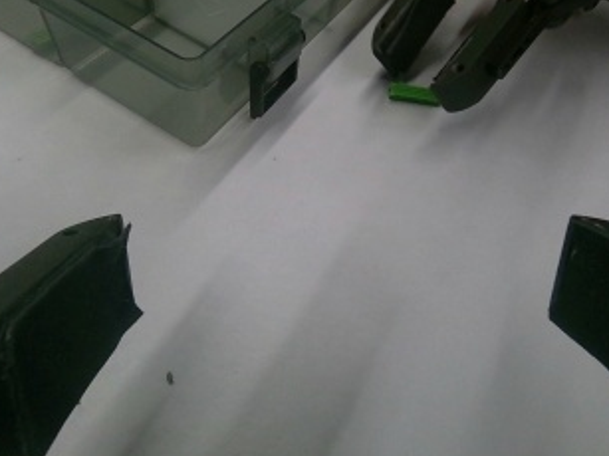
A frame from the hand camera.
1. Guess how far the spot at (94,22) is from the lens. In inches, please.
5.0
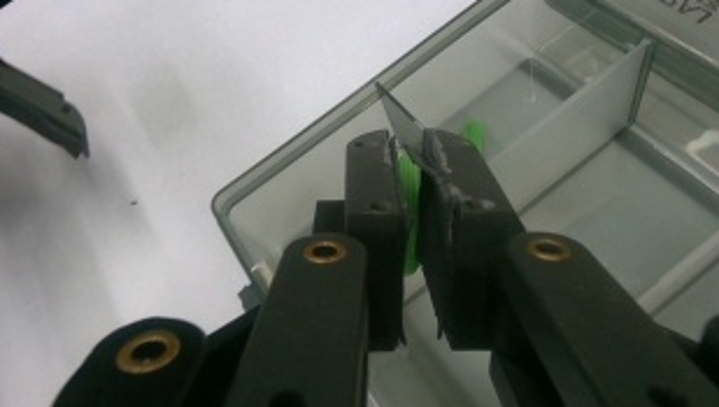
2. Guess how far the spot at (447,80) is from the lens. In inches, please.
6.9
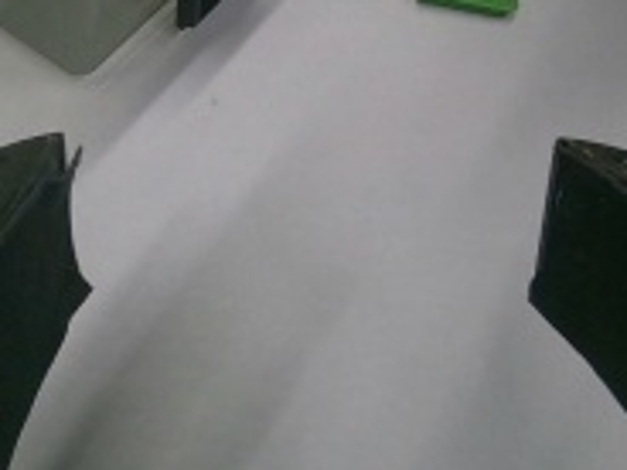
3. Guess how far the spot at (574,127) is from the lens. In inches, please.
6.9
